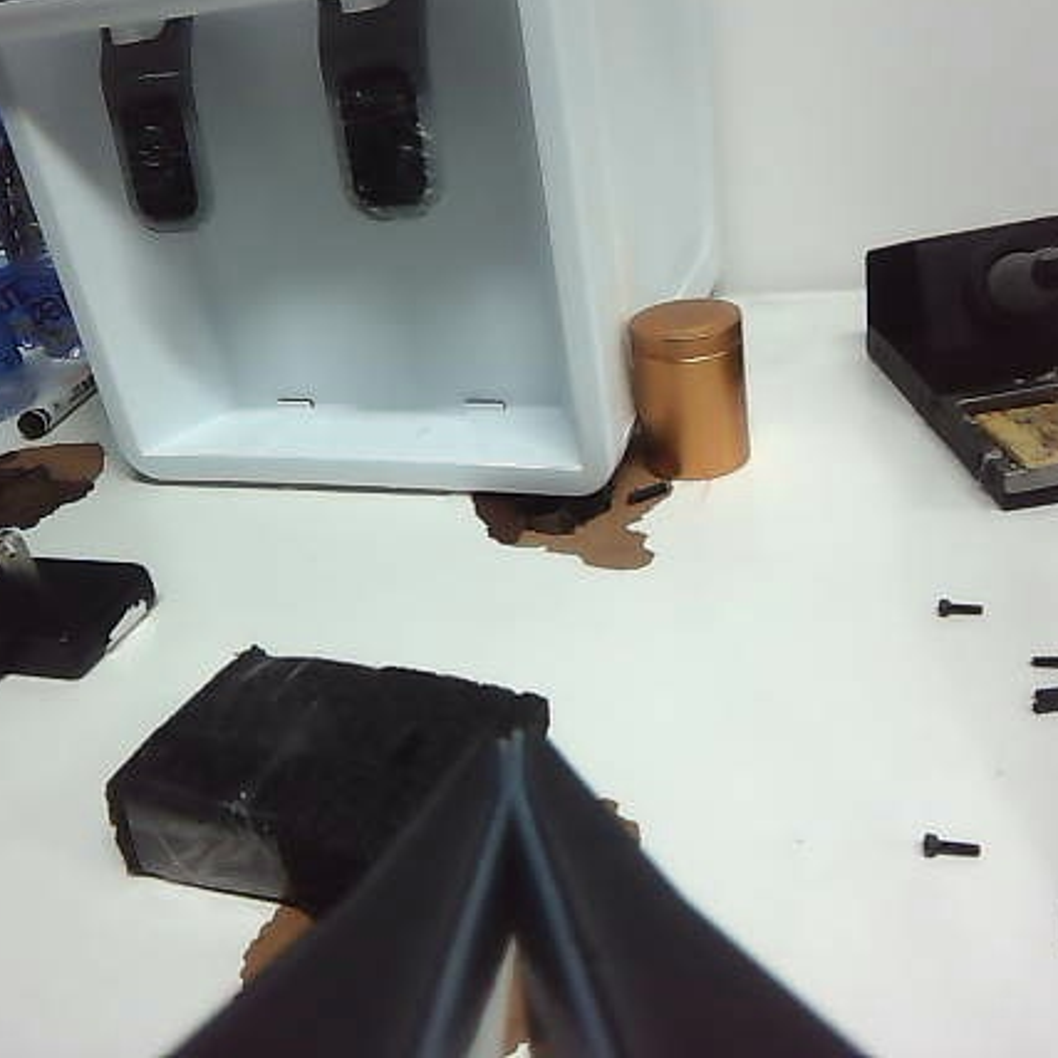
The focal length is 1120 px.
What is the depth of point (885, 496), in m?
0.437
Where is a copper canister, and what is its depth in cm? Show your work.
Position in the image: (687, 370)
Edge pixels: (683, 300), (695, 475)
Size in pixels = √((695 − 683)² + (475 − 300)²) = 175 px
Real size ≈ 7.3 cm
Depth = focal length × real size ÷ size in pixels = 1120 × 7.3 ÷ 175 = 46.7 cm
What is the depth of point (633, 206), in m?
0.466
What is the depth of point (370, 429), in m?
0.521
